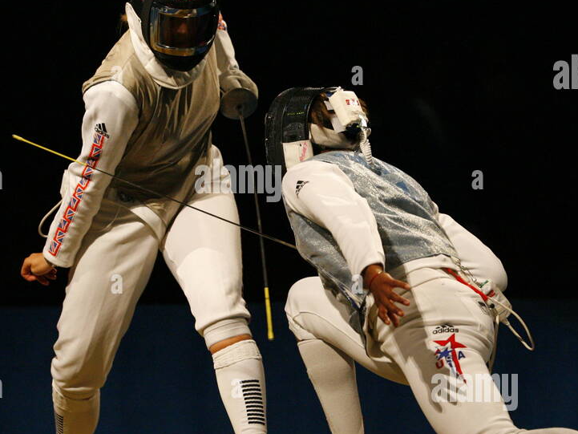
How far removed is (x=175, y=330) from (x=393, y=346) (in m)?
1.96

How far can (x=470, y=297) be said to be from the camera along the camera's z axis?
11.1 ft

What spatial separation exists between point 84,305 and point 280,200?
239cm

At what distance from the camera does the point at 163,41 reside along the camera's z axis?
3.90m

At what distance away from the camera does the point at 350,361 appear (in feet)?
12.5

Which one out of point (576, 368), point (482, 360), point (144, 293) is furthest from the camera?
point (144, 293)

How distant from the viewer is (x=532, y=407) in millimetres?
4971

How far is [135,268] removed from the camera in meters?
4.12

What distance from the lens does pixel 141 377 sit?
523 centimetres

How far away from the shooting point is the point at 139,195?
163 inches

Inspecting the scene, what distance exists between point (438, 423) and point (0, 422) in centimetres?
244

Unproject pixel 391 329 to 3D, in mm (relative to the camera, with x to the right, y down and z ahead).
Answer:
(247, 271, 3390)

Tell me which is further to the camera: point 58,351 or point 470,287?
point 58,351

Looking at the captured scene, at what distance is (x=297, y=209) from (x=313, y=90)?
1.34 feet

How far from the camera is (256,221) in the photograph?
6221 mm

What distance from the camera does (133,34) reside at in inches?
158

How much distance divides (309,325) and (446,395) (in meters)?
0.62

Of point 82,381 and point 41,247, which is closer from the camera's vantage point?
point 82,381

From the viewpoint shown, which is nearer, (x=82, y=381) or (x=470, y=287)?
(x=470, y=287)

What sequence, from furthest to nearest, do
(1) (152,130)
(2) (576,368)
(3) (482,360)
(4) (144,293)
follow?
(4) (144,293) → (2) (576,368) → (1) (152,130) → (3) (482,360)

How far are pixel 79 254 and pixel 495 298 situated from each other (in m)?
1.27

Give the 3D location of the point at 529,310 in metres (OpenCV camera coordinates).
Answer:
(0.86, 0.33, 5.04)

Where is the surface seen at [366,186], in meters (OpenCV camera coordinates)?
(0.19, -0.08, 3.52)
